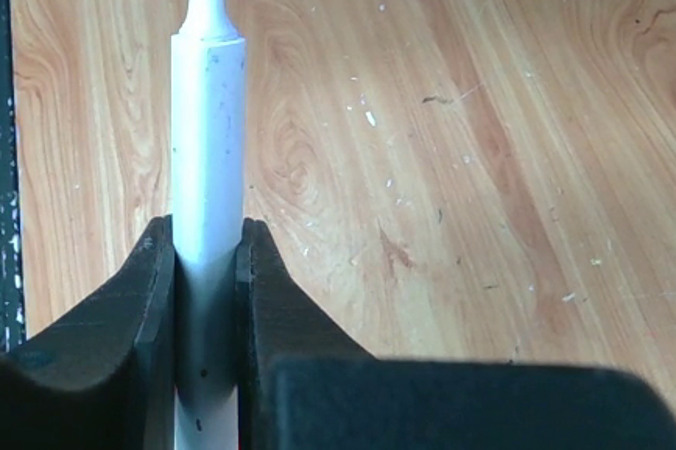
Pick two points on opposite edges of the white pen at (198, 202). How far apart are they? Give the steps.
Actual size ≈ 1.2 cm
Edges: (173, 202), (242, 202)
Size in the image = 242 − 173 = 69 px
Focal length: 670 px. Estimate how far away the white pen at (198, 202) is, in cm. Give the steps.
Distance = focal length × actual size ÷ size in the image = 670 × 1.2 ÷ 69 = 11.7 cm
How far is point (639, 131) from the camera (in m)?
0.319
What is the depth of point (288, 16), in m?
0.399
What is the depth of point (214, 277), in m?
0.116
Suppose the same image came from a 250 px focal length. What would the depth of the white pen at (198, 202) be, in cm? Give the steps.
Distance = focal length × actual size ÷ size in the image = 250 × 1.2 ÷ 69 = 4.3 cm
